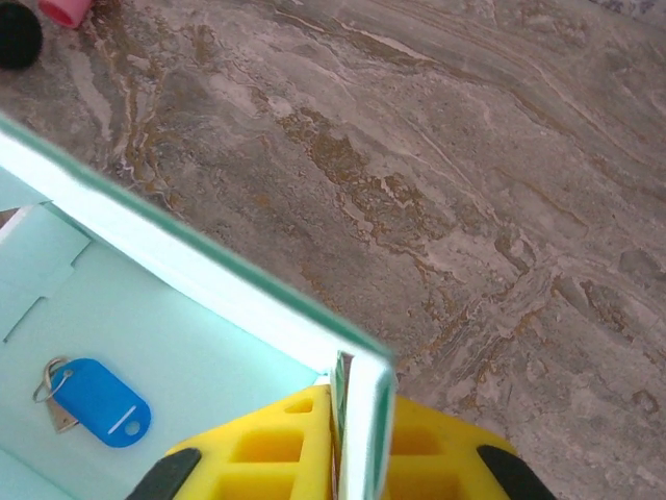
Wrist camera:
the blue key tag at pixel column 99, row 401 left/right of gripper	left
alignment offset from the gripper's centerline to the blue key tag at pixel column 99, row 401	left 0.109 meters / down 0.071 meters
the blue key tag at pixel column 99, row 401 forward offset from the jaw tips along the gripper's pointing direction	0.070 meters
